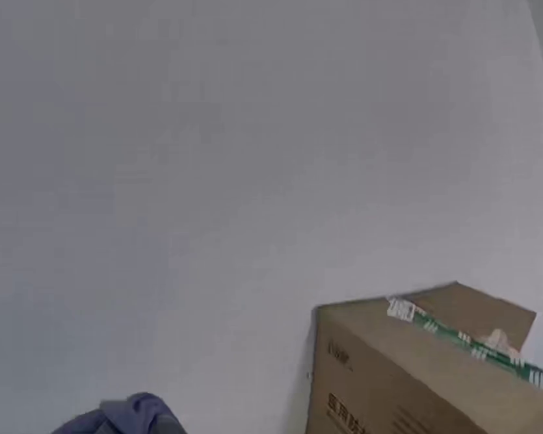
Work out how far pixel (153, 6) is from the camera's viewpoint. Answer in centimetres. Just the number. 67.9
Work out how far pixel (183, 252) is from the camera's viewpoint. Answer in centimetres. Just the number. 75.0
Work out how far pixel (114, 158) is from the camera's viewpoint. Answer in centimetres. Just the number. 67.4
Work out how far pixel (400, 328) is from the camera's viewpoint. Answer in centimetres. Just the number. 80.8
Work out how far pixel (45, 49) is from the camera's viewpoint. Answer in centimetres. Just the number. 59.6
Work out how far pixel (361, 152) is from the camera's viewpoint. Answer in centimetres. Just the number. 89.9
